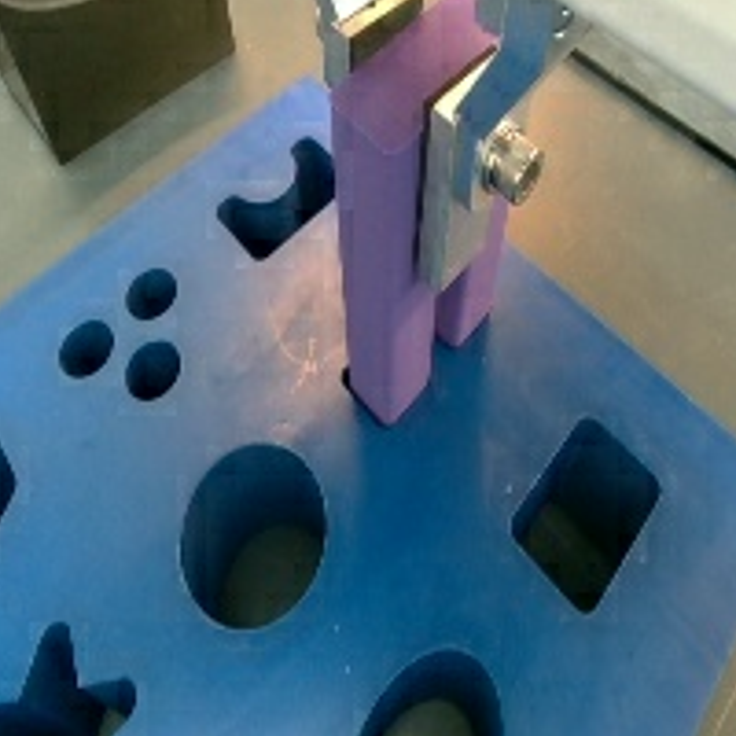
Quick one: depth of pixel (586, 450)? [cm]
19.5 cm

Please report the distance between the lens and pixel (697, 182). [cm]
30.0 cm

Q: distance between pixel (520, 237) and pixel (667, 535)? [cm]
14.7 cm

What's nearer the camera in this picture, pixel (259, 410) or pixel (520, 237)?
pixel (259, 410)

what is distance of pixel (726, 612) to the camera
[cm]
15.8 cm

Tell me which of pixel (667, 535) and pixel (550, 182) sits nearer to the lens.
pixel (667, 535)

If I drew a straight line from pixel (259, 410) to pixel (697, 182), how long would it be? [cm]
25.3 cm

